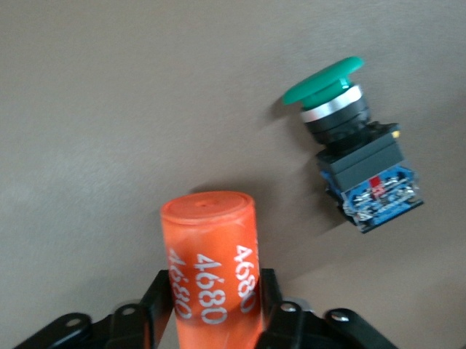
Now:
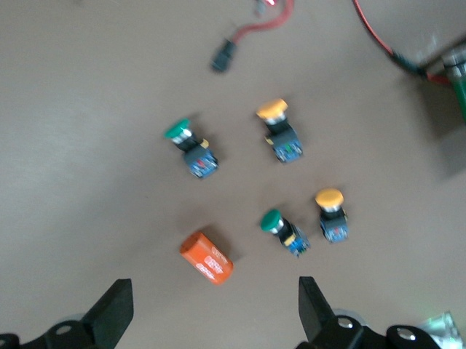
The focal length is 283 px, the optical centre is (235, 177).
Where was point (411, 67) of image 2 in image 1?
out of view
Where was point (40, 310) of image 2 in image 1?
out of view
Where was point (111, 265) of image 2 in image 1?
out of view
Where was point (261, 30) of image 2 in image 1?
out of view
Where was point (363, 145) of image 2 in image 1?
out of view
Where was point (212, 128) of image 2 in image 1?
[396, 102]
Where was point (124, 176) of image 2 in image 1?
[154, 207]
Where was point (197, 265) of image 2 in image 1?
out of view
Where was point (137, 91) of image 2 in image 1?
out of view
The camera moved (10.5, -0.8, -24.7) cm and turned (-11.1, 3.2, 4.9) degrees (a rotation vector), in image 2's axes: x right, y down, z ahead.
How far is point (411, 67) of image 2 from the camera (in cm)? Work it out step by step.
Match in image 1: out of view, so can't triangulate
Depth by eye ~ 36.9 cm
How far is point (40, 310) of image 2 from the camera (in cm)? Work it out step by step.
Match in image 1: out of view, so can't triangulate
Depth by eye ~ 49.2 cm
